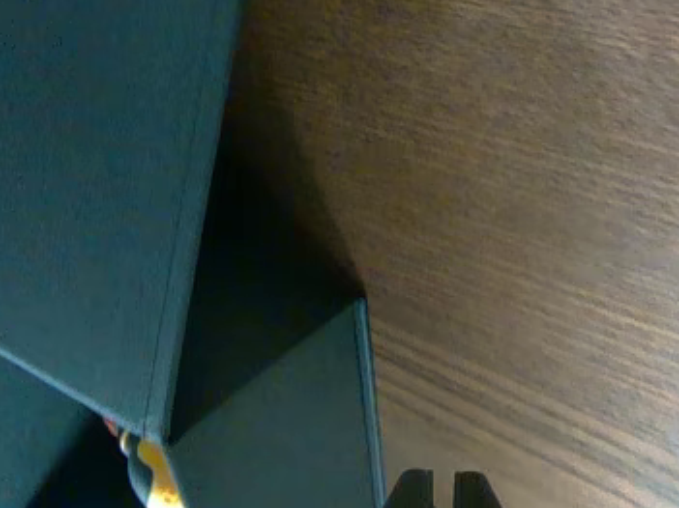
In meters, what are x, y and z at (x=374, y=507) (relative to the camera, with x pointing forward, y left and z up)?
(0.265, -0.015, -0.108)

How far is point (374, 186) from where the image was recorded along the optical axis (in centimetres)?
19.1

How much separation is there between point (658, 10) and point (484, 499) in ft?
0.337

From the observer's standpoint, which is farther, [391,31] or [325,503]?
[325,503]

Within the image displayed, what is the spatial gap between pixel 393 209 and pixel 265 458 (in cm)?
8.6

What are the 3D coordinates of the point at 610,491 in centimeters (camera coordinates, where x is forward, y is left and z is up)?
(18.5, -8.5, -7.6)

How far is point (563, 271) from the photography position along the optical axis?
0.528 ft

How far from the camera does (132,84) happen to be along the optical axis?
167mm

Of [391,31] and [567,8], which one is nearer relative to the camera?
[567,8]

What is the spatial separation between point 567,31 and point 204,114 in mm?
85

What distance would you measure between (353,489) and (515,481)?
6.7cm

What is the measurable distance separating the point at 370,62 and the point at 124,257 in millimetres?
81

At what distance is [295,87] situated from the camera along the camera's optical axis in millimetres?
193

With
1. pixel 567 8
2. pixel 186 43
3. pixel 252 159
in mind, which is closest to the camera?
pixel 567 8

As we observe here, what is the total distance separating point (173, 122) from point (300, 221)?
0.069m

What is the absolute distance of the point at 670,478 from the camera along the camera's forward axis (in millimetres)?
168

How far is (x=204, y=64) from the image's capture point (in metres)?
0.153

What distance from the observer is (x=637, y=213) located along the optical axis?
14.1 cm

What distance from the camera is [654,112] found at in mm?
129

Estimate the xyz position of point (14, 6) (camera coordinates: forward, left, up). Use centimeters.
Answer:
(19.6, 9.0, 7.0)

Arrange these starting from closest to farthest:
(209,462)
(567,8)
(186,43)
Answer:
1. (567,8)
2. (186,43)
3. (209,462)

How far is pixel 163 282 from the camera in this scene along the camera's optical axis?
16.1 centimetres

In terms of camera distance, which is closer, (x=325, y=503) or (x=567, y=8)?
(x=567, y=8)
